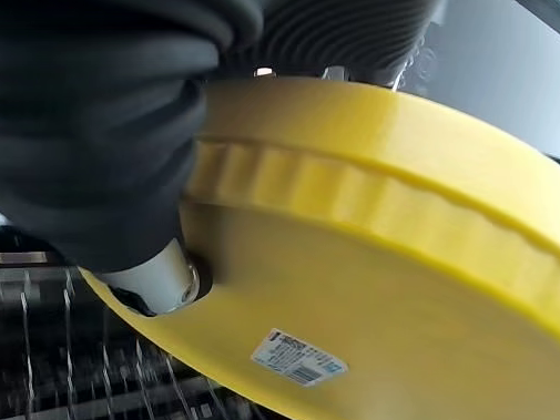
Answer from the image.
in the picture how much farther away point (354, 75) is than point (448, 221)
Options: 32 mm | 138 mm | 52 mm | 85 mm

32 mm

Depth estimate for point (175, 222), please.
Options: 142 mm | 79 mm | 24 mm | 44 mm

79 mm

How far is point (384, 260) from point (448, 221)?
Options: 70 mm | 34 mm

34 mm

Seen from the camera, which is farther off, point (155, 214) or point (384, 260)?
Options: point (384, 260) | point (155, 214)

point (384, 260)

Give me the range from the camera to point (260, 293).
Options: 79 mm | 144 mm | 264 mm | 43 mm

144 mm

